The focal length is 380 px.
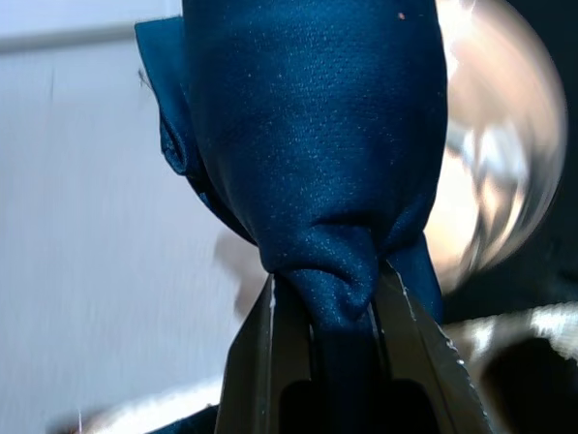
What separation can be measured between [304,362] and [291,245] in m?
0.03

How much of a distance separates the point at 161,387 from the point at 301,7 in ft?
2.01

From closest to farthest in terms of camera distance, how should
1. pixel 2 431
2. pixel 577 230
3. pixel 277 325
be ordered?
pixel 277 325, pixel 577 230, pixel 2 431

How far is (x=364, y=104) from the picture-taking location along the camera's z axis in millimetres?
84

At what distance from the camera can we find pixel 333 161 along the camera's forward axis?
0.285 feet

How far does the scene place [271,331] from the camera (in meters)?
0.08

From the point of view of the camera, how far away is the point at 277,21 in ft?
0.29

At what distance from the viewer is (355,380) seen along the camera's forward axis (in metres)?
0.08

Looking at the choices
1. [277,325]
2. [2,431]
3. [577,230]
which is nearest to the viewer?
[277,325]

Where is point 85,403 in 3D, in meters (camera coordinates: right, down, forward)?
(-0.305, 0.280, 0.554)

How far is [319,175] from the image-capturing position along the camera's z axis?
88 mm

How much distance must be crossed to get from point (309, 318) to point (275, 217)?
0.03m

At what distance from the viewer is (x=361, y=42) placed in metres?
0.09

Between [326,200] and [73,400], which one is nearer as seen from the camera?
[326,200]

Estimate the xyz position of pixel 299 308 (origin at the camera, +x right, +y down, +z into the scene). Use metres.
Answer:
(0.002, 0.021, 0.088)

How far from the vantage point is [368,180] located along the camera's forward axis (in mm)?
90

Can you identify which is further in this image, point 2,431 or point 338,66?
point 2,431

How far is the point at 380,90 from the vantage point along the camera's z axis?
0.280 feet

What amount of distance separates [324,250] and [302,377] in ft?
0.09

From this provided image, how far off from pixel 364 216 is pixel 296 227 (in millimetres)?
17

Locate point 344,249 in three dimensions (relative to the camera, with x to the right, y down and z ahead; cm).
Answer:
(1.3, 0.7, 8.6)
